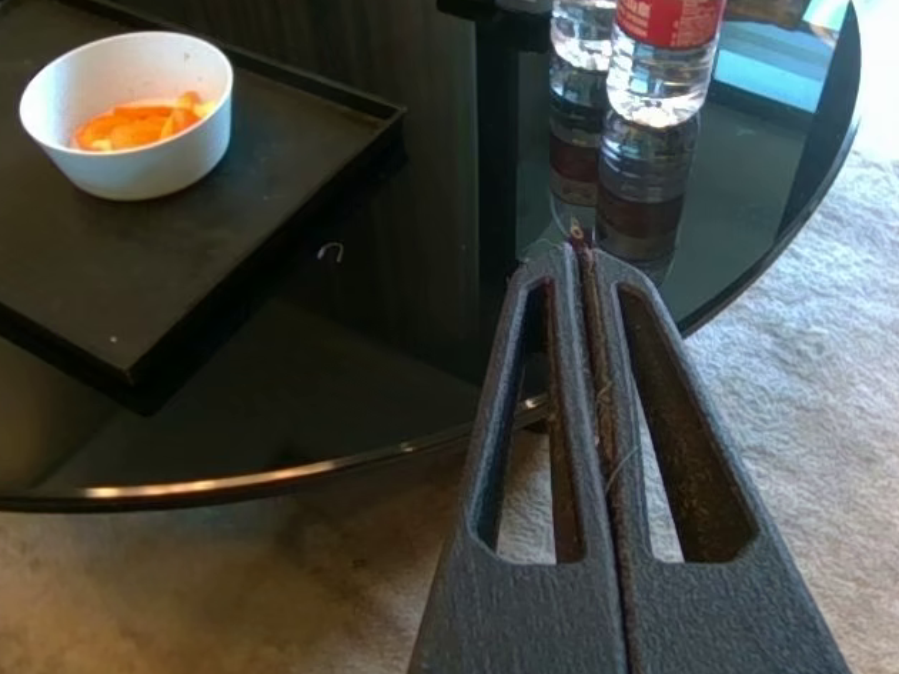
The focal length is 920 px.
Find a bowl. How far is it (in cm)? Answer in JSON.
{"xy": [144, 66], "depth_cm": 57.8}
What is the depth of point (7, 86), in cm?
61.1
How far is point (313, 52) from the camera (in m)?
0.65
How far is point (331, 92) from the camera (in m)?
0.59
